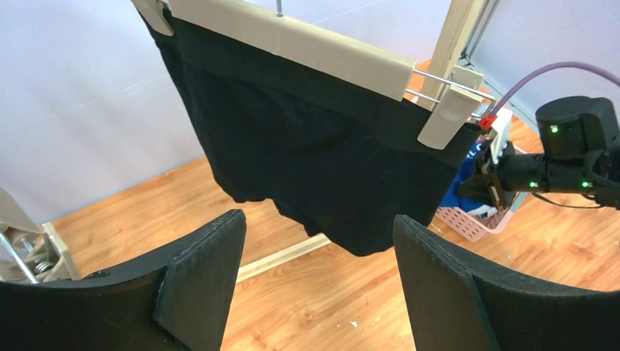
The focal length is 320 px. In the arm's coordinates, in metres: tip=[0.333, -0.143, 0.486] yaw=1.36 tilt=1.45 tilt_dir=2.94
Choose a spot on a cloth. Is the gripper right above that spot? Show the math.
Cloth: pixel (308, 139)
Where the gripper would land: (324, 338)
Gap right in the image ≈ -0.011 m
Gap up in the image ≈ 0.122 m
Image right, in the arm's axes = (cos(yaw), sin(yaw)) = (cos(1.36), sin(1.36)) = (0.209, 0.978)
Image up, in the arm's axes = (-sin(yaw), cos(yaw)) = (-0.978, 0.209)
Move = gap right × image right + gap up × image up = -0.011 × (0.209, 0.978) + 0.122 × (-0.978, 0.209) = (-0.122, 0.015) m
New position = tip + move = (0.333, -0.143) + (-0.122, 0.015) = (0.211, -0.128) m
Distance to move = √((-0.122)² + 0.015²) = 0.123 m
Lined up (within 0.02 m)? 0.123 ≥ 0.02, so no
